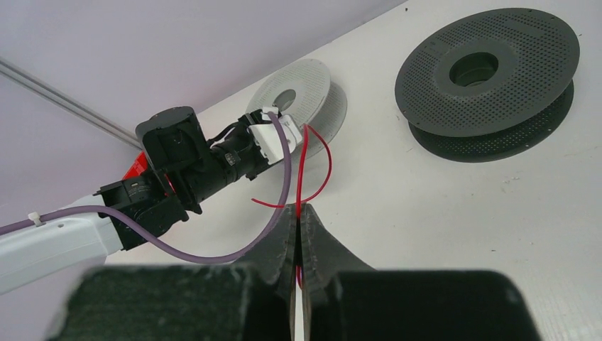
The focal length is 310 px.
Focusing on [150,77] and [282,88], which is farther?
[150,77]

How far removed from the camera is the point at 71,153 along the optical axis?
0.87 m

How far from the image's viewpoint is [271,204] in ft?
1.82

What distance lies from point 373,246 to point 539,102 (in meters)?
0.25

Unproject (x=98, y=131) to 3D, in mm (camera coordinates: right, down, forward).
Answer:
(-631, -118, 954)

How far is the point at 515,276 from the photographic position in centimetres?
31.0

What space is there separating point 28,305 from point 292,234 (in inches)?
35.86

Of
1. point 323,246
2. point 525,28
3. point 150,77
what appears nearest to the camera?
point 323,246

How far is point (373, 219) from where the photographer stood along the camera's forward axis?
43.2cm

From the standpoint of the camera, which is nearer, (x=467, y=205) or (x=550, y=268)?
(x=550, y=268)

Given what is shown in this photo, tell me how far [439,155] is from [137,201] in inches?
15.30

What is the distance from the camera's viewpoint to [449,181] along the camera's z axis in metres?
0.40

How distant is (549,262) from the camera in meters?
0.30

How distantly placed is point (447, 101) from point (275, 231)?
1.144 feet

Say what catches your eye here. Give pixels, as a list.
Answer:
- cable [301, 171]

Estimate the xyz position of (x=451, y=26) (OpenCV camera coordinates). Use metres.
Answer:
(0.216, -0.201, 0.428)

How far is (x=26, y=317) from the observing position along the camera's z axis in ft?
2.27

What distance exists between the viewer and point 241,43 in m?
0.74
